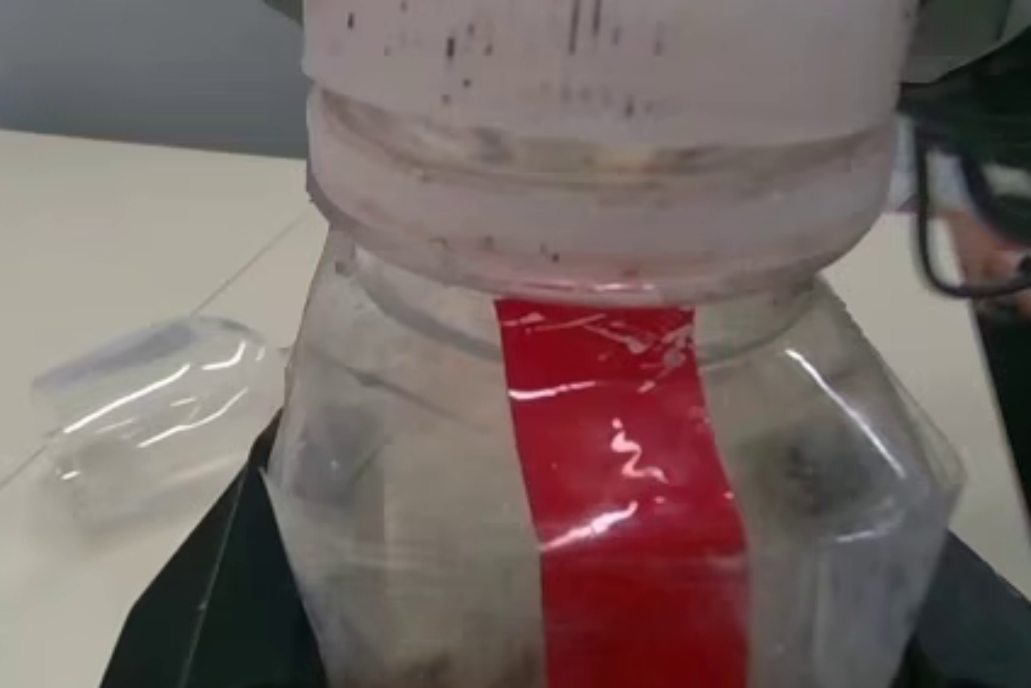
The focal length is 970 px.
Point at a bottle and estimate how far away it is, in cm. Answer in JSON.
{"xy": [616, 499], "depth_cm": 5.6}
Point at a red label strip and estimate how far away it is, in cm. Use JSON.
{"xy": [643, 545], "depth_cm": 5.5}
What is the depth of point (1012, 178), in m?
0.230
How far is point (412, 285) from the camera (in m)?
0.062
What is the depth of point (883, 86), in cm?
6.0
